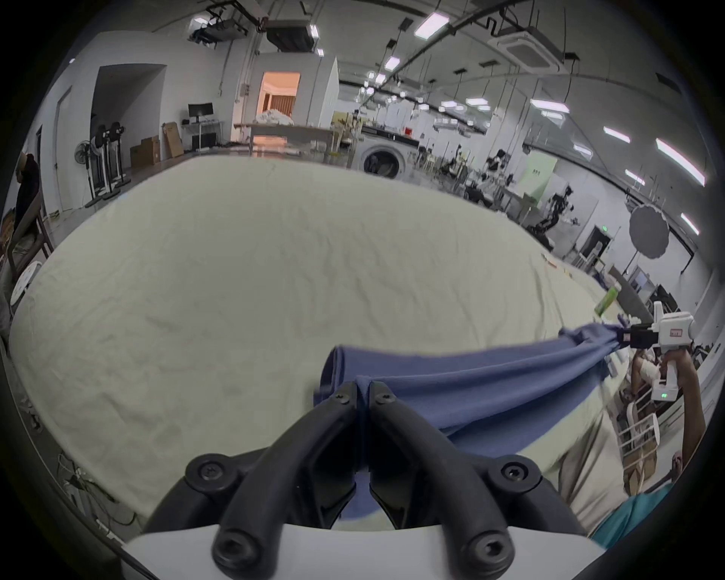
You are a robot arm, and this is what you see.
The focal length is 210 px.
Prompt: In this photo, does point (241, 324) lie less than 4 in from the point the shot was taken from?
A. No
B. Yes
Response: A

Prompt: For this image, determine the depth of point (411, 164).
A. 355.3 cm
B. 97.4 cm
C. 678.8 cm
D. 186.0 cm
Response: D

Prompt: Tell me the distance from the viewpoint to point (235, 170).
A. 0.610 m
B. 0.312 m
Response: A

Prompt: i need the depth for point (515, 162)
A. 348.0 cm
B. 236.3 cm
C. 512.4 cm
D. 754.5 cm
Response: C

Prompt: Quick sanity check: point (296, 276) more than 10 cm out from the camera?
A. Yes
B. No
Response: A

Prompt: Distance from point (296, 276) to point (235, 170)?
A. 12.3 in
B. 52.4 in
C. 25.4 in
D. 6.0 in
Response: C

